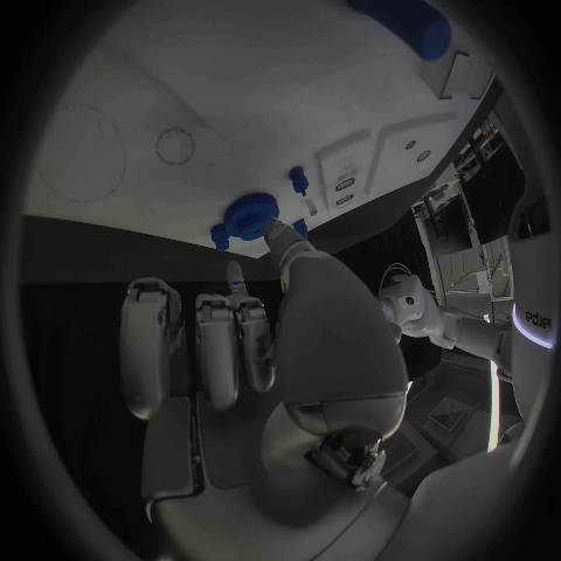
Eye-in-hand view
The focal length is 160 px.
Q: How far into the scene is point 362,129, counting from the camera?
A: 3.9 inches
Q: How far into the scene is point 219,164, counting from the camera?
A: 3.8 inches
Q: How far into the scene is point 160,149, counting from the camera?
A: 2.5 inches
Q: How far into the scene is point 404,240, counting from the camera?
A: 43.6 inches
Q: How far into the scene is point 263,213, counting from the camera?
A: 6.1 inches
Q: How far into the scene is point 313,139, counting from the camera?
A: 4.1 inches
